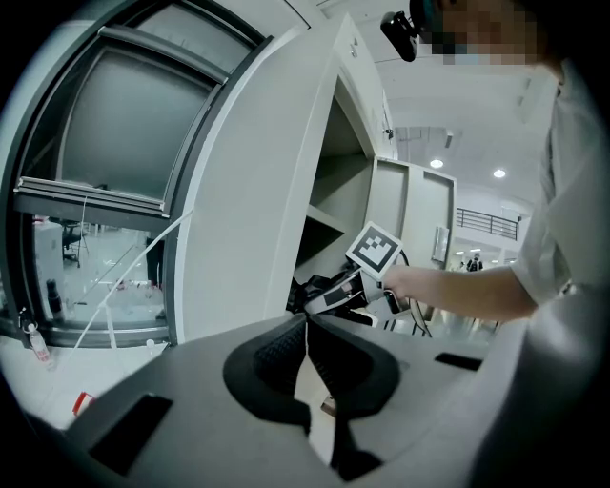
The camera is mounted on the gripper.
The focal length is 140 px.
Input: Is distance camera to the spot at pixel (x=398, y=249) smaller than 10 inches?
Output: Yes
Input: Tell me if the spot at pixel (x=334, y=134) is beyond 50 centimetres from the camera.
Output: No
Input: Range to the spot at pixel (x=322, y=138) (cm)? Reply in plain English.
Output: From the lens, the spot at pixel (x=322, y=138) is about 14.7 centimetres away.
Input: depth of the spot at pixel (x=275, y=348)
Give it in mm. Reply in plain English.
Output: The spot at pixel (x=275, y=348) sits 69 millimetres from the camera.
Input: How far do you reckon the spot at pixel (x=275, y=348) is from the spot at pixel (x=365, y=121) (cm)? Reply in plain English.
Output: The distance separating the spot at pixel (x=275, y=348) and the spot at pixel (x=365, y=121) is roughly 40.6 centimetres.
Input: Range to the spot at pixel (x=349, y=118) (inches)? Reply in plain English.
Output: From the lens, the spot at pixel (x=349, y=118) is about 9.3 inches away.
